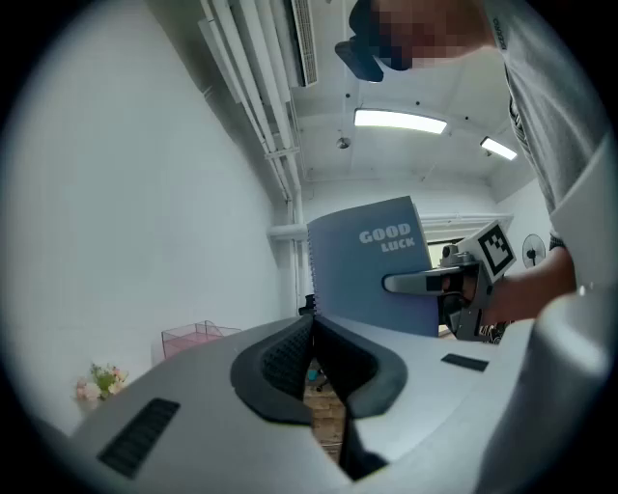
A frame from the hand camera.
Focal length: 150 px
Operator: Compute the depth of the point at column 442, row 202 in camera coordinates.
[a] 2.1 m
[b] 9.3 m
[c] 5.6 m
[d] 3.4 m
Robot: a
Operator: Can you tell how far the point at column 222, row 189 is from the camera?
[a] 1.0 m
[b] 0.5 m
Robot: a
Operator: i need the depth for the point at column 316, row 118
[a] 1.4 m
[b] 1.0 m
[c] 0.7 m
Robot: a
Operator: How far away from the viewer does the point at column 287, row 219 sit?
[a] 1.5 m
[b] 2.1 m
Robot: b
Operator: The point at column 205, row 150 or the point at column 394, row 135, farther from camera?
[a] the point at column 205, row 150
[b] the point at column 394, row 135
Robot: b
